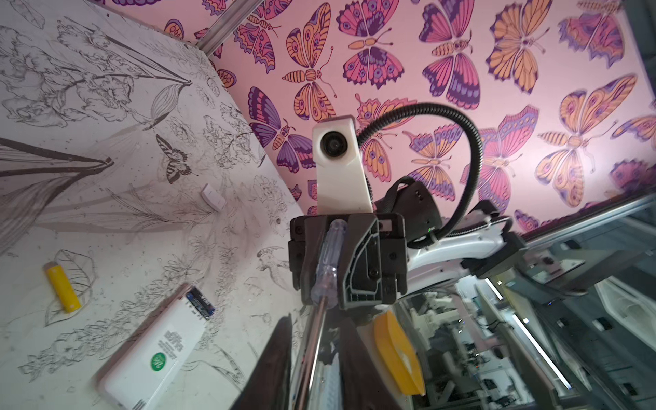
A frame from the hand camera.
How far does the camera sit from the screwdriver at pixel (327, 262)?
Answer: 139mm, roughly.
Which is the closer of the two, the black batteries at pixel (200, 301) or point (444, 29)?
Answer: The black batteries at pixel (200, 301) is the nearer one.
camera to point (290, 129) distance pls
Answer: Approximately 770mm.
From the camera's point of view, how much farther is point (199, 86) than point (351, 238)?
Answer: 431mm, approximately.
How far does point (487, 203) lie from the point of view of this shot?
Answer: It's about 395mm away.
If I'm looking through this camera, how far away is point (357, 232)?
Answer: Depth: 164mm.
